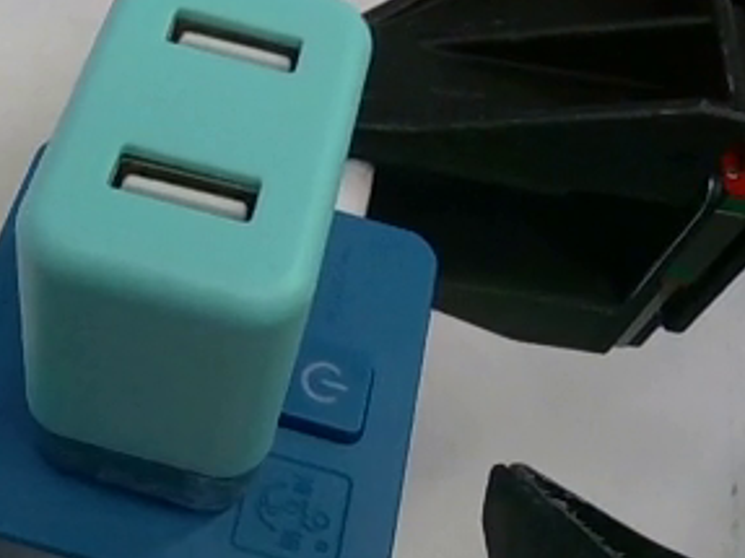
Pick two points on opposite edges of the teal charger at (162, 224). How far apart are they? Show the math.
Real size ≈ 2.6 cm
Edge pixels: (28, 188), (321, 267)
Apparent size = √((321 − 28)² + (267 − 188)²) = 303 px
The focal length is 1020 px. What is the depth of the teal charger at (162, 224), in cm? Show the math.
Depth = focal length × real size ÷ apparent size = 1020 × 2.6 ÷ 303 = 8.8 cm
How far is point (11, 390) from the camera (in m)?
0.119
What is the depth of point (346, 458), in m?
0.121
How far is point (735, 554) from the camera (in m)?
0.469
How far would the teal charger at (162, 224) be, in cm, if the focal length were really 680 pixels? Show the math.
Depth = focal length × real size ÷ apparent size = 680 × 2.6 ÷ 303 = 5.8 cm
